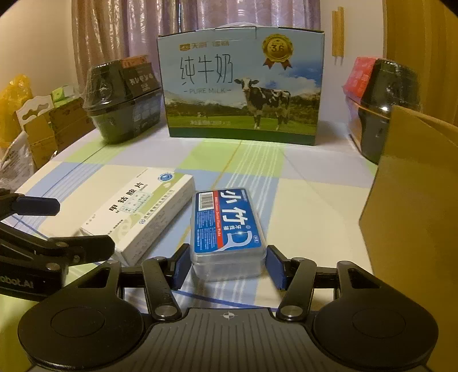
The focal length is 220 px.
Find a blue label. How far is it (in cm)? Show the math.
Location: (225, 224)
Edge pixels: (194, 222), (254, 217)
Size in the image = sqrt((254 - 194)**2 + (222 - 217)**2) = 60 px
Real size ~ 4.1 cm
Depth = focal length * real size / size in the image = 220 * 4.1 / 60 = 15.0 cm
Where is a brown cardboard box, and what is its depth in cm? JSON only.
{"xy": [409, 217], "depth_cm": 10.4}
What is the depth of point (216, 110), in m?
0.340
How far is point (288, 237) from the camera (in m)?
0.191
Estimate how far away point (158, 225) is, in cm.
19.0
